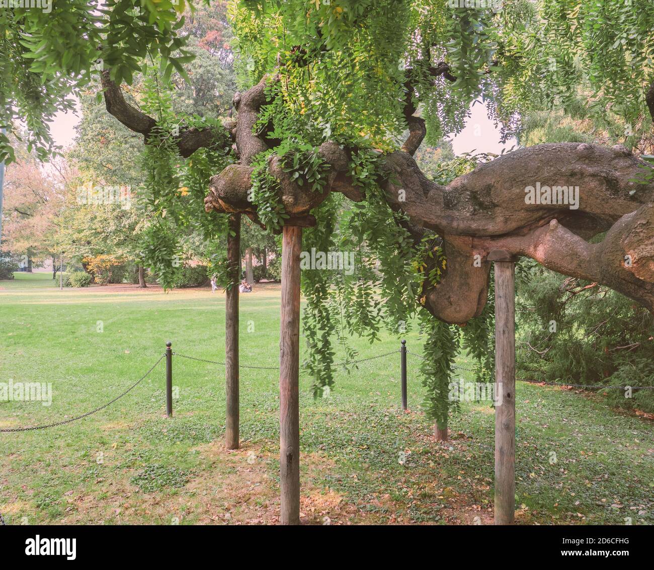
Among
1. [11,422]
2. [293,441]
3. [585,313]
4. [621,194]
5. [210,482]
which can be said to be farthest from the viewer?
[585,313]

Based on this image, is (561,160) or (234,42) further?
(234,42)

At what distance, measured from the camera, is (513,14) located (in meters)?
5.02

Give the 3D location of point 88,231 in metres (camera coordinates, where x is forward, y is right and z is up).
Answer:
(17.31, -9.07, 2.02)

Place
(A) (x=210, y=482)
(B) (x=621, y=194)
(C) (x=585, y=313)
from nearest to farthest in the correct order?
(B) (x=621, y=194) < (A) (x=210, y=482) < (C) (x=585, y=313)

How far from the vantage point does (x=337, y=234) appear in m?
4.82

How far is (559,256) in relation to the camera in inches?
141

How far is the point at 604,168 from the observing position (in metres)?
3.50

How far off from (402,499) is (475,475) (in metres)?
1.10

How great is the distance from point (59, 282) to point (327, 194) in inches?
885

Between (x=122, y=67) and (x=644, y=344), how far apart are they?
8.96 m

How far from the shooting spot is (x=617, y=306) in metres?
7.87

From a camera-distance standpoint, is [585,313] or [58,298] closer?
[585,313]

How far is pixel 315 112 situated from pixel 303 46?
0.70 meters

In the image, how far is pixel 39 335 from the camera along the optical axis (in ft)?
38.6

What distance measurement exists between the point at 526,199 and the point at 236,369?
4.04 metres

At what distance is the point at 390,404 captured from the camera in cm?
824

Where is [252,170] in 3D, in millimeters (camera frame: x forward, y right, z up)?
(4023, -659, 1006)

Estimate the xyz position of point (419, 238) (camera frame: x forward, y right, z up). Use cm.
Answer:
(466, 95, 47)

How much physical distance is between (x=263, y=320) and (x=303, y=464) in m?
9.18

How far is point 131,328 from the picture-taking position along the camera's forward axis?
12953 millimetres

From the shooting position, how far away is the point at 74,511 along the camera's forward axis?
174 inches

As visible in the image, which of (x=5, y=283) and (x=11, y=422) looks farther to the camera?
(x=5, y=283)
